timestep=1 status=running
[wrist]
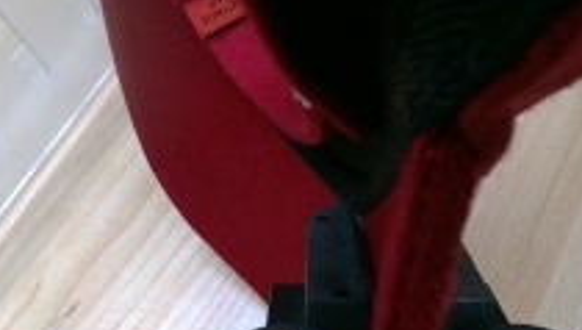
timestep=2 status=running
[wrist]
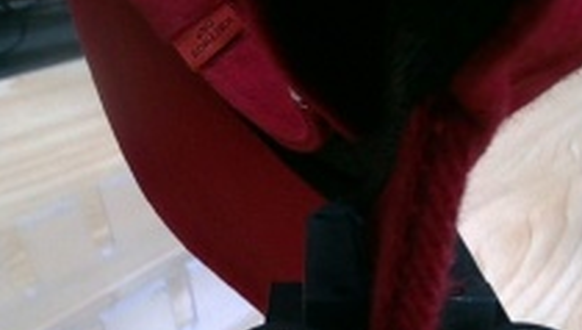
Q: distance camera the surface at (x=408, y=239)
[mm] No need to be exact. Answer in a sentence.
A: It's roughly 66 mm from the lens.
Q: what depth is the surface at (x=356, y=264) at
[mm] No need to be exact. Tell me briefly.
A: About 88 mm from the camera.
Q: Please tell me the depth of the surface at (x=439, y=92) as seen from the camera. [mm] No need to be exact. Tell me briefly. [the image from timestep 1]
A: Close to 62 mm.
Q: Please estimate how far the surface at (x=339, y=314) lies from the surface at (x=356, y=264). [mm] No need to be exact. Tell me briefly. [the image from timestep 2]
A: About 11 mm apart.
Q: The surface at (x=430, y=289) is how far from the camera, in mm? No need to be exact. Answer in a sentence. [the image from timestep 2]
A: The camera is 67 mm from the surface at (x=430, y=289).
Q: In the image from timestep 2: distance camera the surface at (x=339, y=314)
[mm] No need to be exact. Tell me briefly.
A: Roughly 79 mm.
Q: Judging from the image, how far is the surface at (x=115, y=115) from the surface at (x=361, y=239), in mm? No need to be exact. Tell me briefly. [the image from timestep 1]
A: ~246 mm
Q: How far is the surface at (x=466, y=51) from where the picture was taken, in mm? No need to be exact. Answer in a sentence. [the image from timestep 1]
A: That's 60 mm.
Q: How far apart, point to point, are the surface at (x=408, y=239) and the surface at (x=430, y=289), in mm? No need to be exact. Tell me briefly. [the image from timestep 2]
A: Looks like 7 mm.
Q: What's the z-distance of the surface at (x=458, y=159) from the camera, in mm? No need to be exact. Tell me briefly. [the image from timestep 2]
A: Looks like 63 mm.
